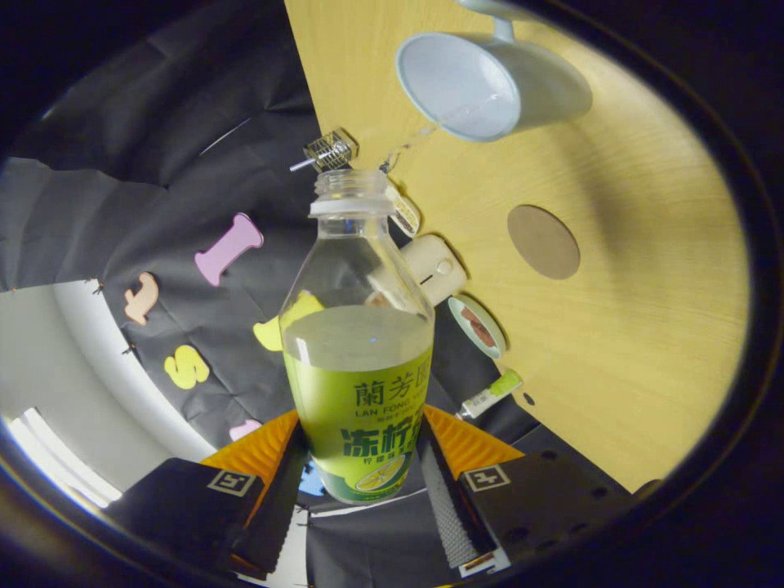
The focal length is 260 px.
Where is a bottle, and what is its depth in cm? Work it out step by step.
Pixel: (357, 315)
Edge pixels: (282, 336), (433, 336)
Span in the image = 433 − 282 = 151 px
True span ≈ 5.1 cm
Distance from the camera = focal length × true span ÷ span in the image = 260 × 5.1 ÷ 151 = 8.8 cm
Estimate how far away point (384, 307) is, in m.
0.083
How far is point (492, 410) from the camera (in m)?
0.790
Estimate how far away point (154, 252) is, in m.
0.828
